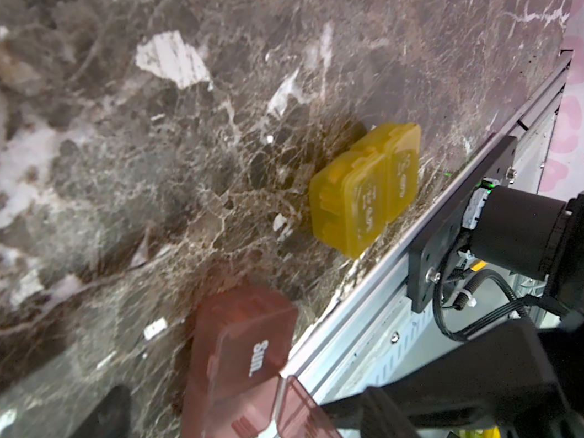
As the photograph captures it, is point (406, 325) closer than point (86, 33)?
No

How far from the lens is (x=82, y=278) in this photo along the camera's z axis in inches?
3.92

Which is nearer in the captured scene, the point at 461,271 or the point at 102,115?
the point at 102,115

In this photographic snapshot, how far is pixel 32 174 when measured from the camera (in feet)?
0.266

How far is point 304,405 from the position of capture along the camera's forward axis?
0.143 meters

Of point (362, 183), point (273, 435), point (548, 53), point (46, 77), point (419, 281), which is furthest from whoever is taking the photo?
point (548, 53)

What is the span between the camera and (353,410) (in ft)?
0.461

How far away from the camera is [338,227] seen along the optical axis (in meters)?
0.164

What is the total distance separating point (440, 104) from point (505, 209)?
0.113 metres

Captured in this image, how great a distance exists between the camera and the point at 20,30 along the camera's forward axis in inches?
2.78

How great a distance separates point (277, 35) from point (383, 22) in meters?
0.072

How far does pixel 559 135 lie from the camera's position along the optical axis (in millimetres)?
591

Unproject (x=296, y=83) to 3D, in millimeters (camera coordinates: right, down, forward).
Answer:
(1, -49, 142)

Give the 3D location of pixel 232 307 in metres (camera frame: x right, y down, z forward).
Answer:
(-0.023, 0.031, 0.138)

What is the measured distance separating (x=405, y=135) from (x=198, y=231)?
0.102 meters

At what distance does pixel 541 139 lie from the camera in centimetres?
51.4

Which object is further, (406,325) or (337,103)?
(406,325)

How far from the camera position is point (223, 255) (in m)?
0.141

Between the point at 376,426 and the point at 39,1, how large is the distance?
0.115 metres

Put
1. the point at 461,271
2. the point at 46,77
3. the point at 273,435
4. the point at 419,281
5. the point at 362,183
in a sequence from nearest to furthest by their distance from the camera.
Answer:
the point at 46,77
the point at 362,183
the point at 273,435
the point at 419,281
the point at 461,271

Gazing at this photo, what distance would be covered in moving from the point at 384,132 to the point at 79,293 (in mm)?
140

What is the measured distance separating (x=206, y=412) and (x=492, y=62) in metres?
0.313

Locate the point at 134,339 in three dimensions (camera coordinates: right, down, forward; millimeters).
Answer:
(-53, 38, 121)
